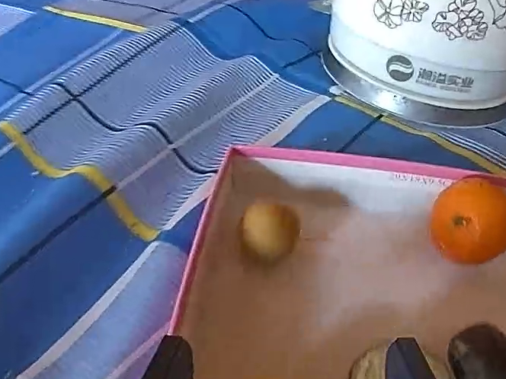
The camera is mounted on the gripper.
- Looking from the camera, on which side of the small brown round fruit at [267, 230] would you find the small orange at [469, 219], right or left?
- Right
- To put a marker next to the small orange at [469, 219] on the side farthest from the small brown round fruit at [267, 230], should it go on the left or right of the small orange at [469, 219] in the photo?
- Right
